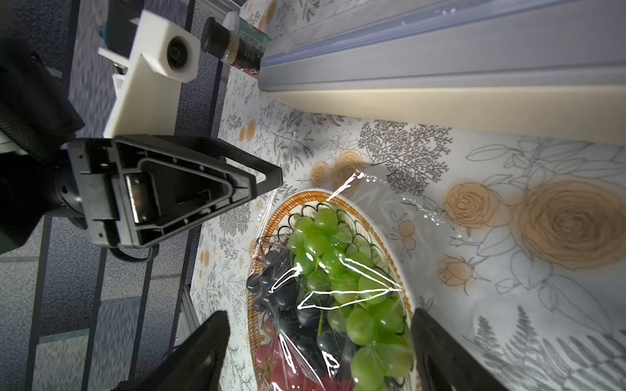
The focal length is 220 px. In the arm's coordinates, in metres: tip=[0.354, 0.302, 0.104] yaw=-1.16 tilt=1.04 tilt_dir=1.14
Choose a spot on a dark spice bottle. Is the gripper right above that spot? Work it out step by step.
Dark spice bottle: pixel (220, 41)
Going straight down, the gripper lands at: (390, 302)
Gap right in the picture ≈ -0.189 m
Gap up in the picture ≈ 0.284 m
Picture right, in the arm's axes = (cos(yaw), sin(yaw)) = (cos(-1.16), sin(-1.16)) = (0.399, -0.917)
Picture up, in the arm's axes = (-sin(yaw), cos(yaw)) = (0.917, 0.399)
Move = gap right × picture right + gap up × picture up = -0.189 × (0.399, -0.917) + 0.284 × (0.917, 0.399) = (0.185, 0.287) m
Goal = tip + move = (0.354, 0.302) + (0.185, 0.287) = (0.539, 0.589) m
Distance to move = √(0.185² + 0.287²) = 0.341 m
Lined up (within 0.02 m)? 0.341 ≥ 0.02, so no
